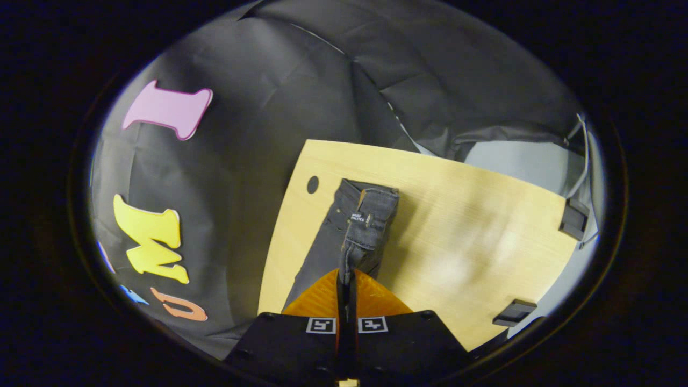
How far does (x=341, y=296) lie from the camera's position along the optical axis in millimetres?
95

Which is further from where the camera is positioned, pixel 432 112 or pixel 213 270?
pixel 432 112

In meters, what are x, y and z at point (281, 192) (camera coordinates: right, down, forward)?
(-0.234, -0.022, 0.608)

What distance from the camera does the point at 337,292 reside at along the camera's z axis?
0.101 meters

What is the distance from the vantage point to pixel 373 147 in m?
0.394

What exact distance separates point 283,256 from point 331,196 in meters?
0.332

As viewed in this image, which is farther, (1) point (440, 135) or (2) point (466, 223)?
(1) point (440, 135)

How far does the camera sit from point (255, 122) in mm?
439

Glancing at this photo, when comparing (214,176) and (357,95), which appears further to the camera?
(357,95)

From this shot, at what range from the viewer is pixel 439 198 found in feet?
0.860

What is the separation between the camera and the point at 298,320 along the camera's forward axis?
0.200ft

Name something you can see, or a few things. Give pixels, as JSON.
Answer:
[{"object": "small dark label", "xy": [358, 217]}]

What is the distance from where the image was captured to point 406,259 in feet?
0.907

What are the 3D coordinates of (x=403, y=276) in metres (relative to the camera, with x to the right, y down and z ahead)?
(0.108, 0.162, 0.270)

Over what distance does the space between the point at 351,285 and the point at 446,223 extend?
213mm

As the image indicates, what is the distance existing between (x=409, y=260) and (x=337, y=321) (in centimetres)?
24.7

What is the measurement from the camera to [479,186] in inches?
8.40

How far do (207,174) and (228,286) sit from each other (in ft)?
1.825
